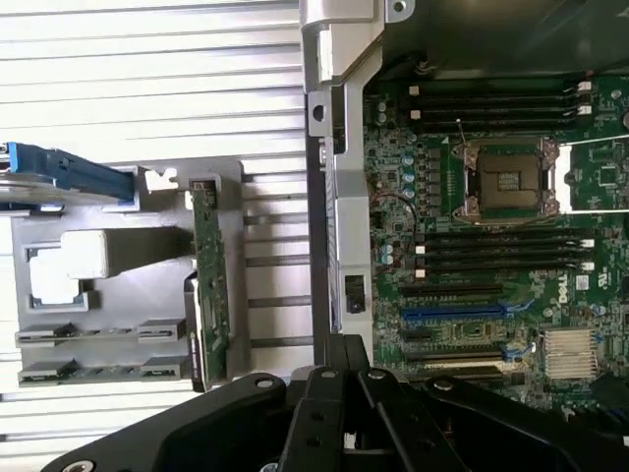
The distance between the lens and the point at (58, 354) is 14.5 inches.
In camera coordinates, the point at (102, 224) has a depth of 14.2 inches.
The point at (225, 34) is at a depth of 14.6 inches.
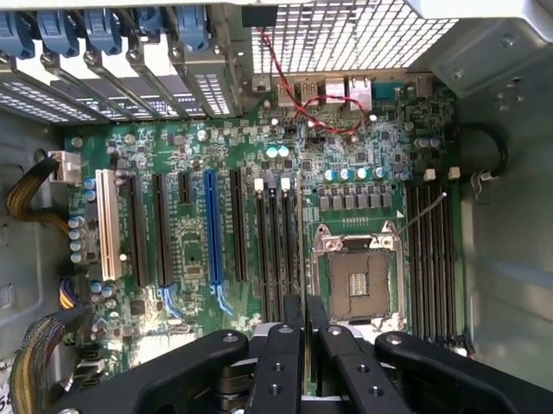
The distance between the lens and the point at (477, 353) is 10.9 inches.
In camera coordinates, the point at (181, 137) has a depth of 10.9 inches.
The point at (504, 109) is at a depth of 9.1 inches.
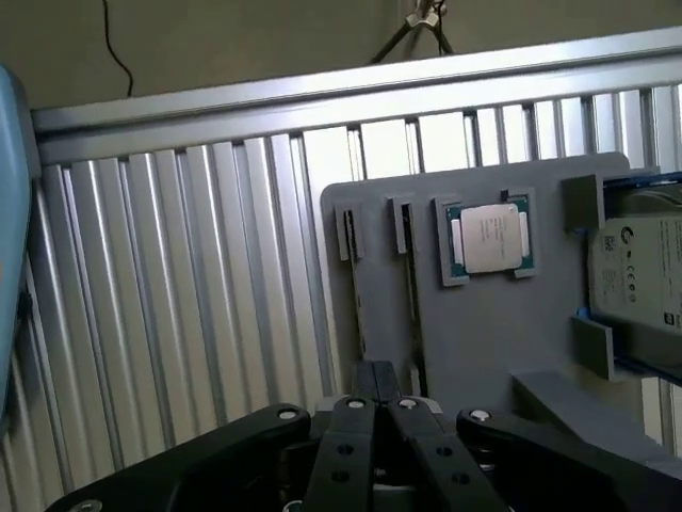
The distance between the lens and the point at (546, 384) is 10.6 inches.
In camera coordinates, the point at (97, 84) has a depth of 44.0 inches.
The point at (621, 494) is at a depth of 2.8 inches.
